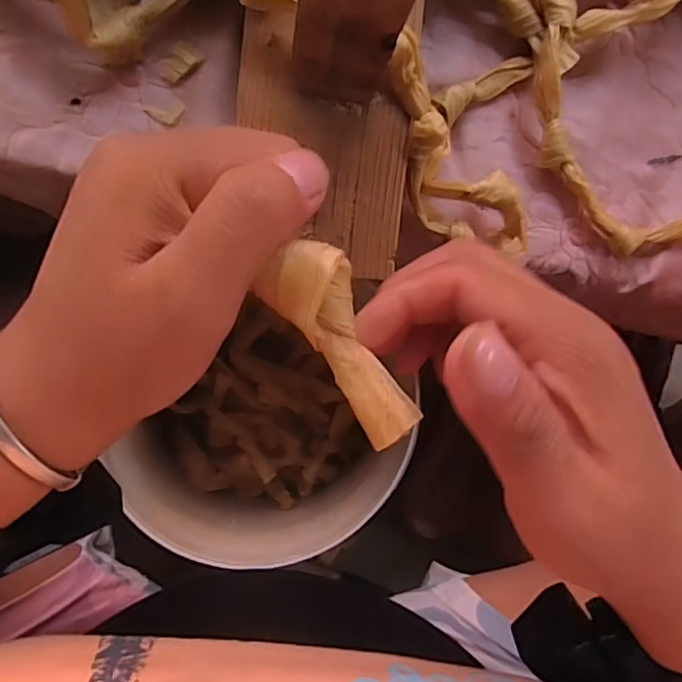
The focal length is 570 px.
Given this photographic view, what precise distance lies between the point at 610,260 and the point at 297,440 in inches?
12.46

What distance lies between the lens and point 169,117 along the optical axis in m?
0.30

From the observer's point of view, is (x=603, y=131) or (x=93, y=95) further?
(x=603, y=131)

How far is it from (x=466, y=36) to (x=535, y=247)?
0.423 ft

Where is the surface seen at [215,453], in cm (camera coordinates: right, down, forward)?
(-12.0, 10.8, 54.5)

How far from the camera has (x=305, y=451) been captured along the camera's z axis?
54.1 cm

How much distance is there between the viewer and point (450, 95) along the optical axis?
30.7 centimetres

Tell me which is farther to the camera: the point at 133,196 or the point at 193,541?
the point at 193,541

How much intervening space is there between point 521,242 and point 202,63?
0.650ft

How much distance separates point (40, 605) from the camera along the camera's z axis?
0.31 m

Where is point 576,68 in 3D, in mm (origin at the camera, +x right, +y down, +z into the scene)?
(139, -161, 335)

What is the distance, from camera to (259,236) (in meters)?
0.15

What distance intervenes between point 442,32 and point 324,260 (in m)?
0.24

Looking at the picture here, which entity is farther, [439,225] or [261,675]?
[439,225]

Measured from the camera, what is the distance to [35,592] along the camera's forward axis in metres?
0.31

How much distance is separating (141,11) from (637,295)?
32.1 centimetres

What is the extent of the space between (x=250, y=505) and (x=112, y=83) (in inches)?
14.76

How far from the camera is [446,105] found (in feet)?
1.01

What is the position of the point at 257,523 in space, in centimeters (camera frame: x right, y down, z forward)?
(-7.4, 16.1, 50.2)

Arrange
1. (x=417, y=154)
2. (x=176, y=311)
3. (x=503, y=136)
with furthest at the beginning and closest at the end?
(x=503, y=136), (x=417, y=154), (x=176, y=311)

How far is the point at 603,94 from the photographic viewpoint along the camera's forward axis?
1.103ft

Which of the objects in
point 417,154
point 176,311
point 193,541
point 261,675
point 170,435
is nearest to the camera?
point 176,311

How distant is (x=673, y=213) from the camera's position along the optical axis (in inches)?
13.50
